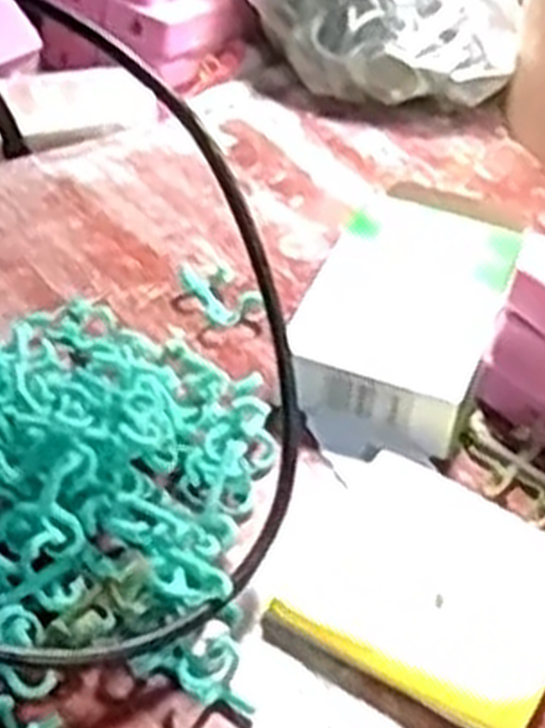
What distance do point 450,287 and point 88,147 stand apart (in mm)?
175

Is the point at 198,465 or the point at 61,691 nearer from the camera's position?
the point at 61,691

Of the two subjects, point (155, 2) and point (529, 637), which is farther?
point (155, 2)

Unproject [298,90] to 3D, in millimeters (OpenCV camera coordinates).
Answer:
(12, -124, 591)

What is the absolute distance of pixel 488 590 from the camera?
15.28 inches

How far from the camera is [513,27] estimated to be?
22.54 inches

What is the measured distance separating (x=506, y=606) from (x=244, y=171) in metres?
0.228

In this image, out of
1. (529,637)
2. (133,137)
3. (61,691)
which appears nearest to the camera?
(61,691)

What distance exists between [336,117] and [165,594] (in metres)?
0.289

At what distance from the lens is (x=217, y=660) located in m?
0.359

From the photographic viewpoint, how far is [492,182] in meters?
0.558

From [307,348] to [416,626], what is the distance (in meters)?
0.094

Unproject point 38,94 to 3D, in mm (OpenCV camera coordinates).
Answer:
(-102, -118, 560)

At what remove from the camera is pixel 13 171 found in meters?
0.521

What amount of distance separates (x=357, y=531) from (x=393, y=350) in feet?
0.205

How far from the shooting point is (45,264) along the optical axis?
18.89 inches

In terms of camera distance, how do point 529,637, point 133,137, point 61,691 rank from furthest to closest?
point 133,137 → point 529,637 → point 61,691

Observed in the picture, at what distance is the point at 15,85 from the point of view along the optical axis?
0.562m

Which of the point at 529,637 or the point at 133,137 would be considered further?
the point at 133,137

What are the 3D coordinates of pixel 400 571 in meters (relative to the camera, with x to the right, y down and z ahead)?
(0.037, 0.060, 0.389)

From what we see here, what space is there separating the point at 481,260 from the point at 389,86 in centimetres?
13.2

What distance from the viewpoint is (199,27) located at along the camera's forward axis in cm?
58.4

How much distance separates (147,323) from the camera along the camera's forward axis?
1.511 feet
